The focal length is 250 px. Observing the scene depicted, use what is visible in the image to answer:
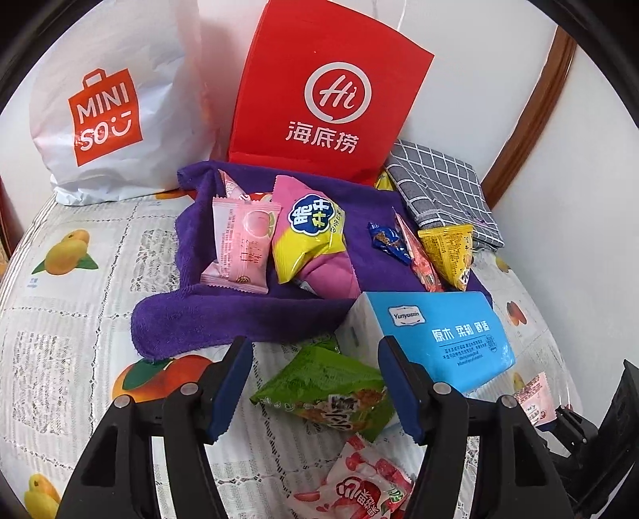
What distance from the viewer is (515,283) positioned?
1.333ft

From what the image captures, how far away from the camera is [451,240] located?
0.249 metres

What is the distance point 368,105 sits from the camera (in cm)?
25.1

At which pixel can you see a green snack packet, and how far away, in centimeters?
[328,391], 12.1 centimeters

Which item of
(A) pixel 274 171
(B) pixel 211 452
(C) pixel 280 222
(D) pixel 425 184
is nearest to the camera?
(B) pixel 211 452

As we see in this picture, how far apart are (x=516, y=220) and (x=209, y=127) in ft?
2.506

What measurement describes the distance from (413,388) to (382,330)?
67 mm

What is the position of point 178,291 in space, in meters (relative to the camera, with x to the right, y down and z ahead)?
(-0.083, 0.009, 0.133)

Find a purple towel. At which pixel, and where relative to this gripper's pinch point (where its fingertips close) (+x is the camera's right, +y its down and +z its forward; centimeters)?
(240, 311), offset (-4.7, -1.3, 1.9)

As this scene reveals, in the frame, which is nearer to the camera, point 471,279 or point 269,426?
point 269,426

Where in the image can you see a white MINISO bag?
(108, 104)

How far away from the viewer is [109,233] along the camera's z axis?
0.604ft

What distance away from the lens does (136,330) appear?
0.126 metres

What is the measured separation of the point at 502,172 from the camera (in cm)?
50.7

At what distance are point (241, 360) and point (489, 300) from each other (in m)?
0.289

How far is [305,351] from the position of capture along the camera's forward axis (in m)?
0.141

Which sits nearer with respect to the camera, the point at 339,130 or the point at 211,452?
the point at 211,452

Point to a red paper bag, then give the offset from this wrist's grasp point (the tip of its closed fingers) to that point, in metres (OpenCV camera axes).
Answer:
(332,92), offset (0.020, -0.253, 0.099)

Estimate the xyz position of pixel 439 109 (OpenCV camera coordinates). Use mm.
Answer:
(258, -349, 375)

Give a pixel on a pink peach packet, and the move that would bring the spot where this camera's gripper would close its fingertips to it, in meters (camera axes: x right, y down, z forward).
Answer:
(240, 244), offset (-0.054, -0.059, 0.041)

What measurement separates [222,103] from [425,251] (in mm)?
359

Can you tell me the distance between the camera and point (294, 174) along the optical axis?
29.8 centimetres

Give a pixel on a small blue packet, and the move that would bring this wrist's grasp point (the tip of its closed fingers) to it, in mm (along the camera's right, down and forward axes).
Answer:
[387, 242], offset (89, -78, 161)
